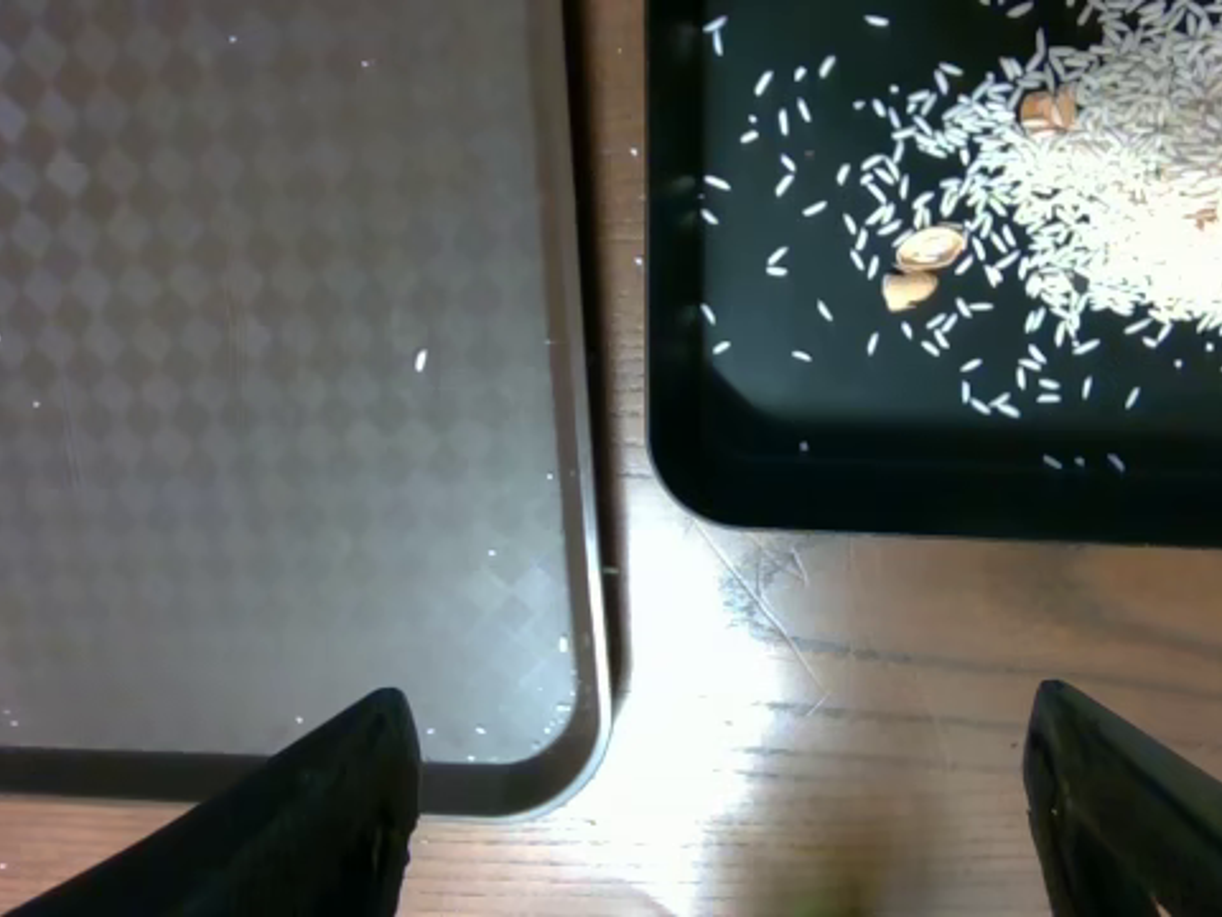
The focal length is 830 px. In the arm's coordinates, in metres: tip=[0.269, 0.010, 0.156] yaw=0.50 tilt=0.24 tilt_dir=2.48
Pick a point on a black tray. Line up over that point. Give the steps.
Black tray: at (828, 444)
Going straight down, the gripper lands at: (759, 455)
Offset right in the picture ≈ 0.021 m
Offset up in the picture ≈ 0.003 m
Picture right, in the arm's axes = (cos(yaw), sin(yaw)) = (cos(0.50), sin(0.50)) = (0.878, 0.479)
Picture up, in the arm's axes = (-sin(yaw), cos(yaw)) = (-0.479, 0.878)
Move = offset right × picture right + offset up × picture up = 0.021 × (0.878, 0.479) + 0.003 × (-0.479, 0.878) = (0.017, 0.013) m
Target = tip + move = (0.269, 0.010) + (0.017, 0.013) = (0.286, 0.023) m
Length of the move = √(0.017² + 0.013²) = 0.021 m
Lined up to begin with (within 0.02 m)? 0.021 ≥ 0.02, so no
